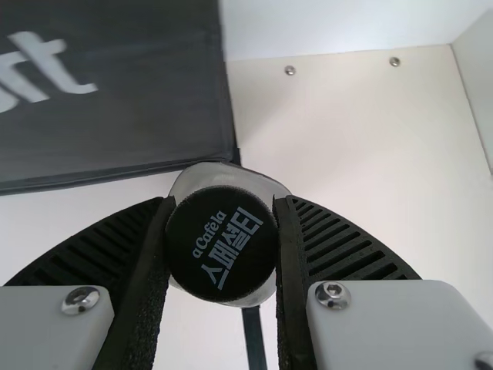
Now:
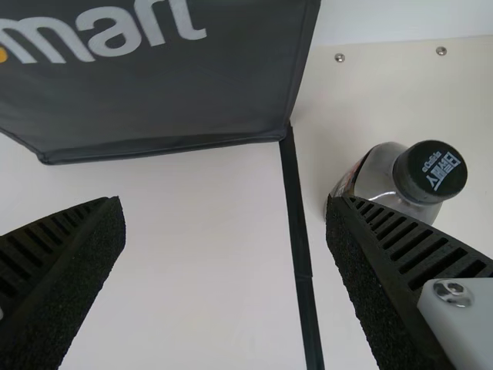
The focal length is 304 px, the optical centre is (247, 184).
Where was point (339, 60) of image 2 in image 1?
[289, 73]
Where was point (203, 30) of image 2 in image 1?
[91, 85]
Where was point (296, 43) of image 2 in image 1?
[213, 85]
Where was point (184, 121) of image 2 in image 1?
[112, 156]
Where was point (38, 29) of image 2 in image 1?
out of view
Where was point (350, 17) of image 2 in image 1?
[297, 30]
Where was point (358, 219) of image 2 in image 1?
on the gripper
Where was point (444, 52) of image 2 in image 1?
[397, 63]
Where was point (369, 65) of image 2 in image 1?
[321, 78]
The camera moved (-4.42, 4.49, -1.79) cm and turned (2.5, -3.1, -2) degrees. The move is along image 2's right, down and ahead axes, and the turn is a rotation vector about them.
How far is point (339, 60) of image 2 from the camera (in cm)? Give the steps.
In image 1: (289, 73)
Lens distortion: small
Without the rotation = (289, 73) rotated by (-2.5, 3.1, 2) degrees = (309, 89)
Parallax in x = 309 − 339 = -30 px
Pixels from centre = 309 − 247 = 62 px
Depth = (focal length × move right − pixels from centre × move ahead) ÷ parallax = (304 × (-4.42) − 62 × (-1.79)) ÷ (-30) = (-1343.68 − (-110.98)) ÷ (-30) = -1232.7 ÷ (-30) = 41.1 cm
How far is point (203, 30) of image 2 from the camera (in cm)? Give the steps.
In image 1: (91, 85)
Lens distortion: small
Without the rotation = (91, 85) rotated by (-2.5, 3.1, 2) degrees = (116, 97)
Parallax in x = 116 − 203 = -87 px
Pixels from centre = 116 − 247 = -131 px
Depth = (focal length × move right − pixels from centre × move ahead) ÷ parallax = (304 × (-4.42) − (-131) × (-1.79)) ÷ (-87) = (-1343.68 − 234.49) ÷ (-87) = -1578.17 ÷ (-87) = 18.1 cm
